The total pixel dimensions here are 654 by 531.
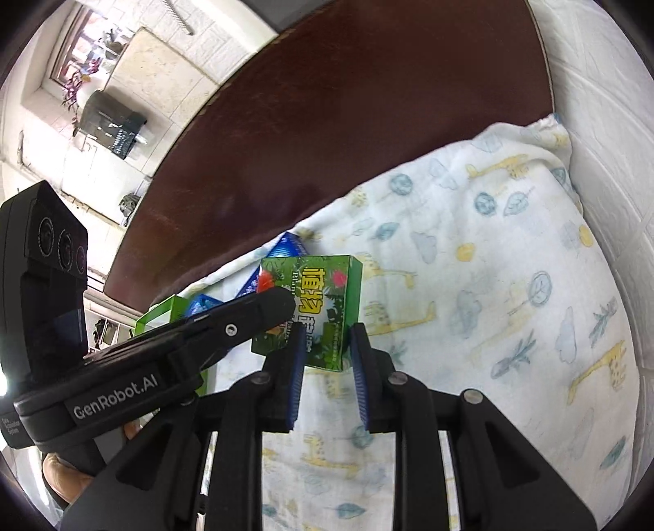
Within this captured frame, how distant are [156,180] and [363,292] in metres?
0.228

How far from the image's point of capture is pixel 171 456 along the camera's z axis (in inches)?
1.61

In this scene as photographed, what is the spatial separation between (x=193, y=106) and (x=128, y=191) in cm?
50.4

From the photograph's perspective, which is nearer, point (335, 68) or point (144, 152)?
point (335, 68)

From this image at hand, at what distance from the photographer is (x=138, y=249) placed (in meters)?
0.293

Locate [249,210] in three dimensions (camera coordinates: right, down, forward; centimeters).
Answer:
(-8.1, -5.9, 24.4)

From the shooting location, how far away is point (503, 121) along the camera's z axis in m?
0.144

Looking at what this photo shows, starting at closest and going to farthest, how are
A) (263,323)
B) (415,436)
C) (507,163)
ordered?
(415,436) < (263,323) < (507,163)

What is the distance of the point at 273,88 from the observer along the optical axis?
0.453ft

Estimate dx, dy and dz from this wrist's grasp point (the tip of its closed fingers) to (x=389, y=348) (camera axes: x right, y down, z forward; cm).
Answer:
(4.3, 2.2, 4.2)

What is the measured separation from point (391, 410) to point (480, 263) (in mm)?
130

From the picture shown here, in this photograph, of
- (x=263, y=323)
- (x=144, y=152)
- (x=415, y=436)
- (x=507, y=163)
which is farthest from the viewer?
(x=144, y=152)

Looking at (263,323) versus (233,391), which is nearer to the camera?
(233,391)

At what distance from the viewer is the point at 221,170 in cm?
19.7

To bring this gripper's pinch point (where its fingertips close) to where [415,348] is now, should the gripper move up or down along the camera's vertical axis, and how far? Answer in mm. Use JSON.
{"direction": "down", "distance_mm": 19}

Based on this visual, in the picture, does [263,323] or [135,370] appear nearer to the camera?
[135,370]

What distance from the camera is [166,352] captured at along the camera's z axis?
65 millimetres

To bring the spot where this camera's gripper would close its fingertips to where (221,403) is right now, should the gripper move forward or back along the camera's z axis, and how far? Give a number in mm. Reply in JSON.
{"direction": "back", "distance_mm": 60}

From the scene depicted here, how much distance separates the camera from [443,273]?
168 mm

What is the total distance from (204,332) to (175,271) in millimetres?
321

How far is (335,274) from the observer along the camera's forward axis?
127 mm

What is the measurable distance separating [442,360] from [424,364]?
0.013 meters

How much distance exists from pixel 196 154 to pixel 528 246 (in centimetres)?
26.9

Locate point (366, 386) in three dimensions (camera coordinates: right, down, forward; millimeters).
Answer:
(13, 40, 77)

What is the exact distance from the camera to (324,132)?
0.172 m

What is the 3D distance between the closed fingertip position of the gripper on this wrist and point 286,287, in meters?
0.037

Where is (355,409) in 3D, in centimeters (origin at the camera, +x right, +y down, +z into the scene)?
(1.9, 10.5, 16.6)
